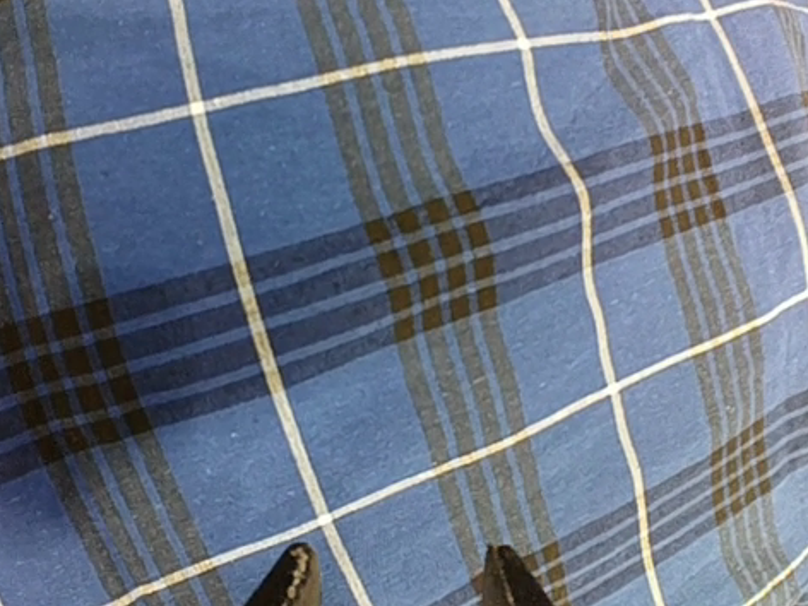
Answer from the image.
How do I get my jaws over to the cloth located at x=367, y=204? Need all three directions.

1.0 centimetres left, then 3.8 centimetres up, then 9.3 centimetres forward

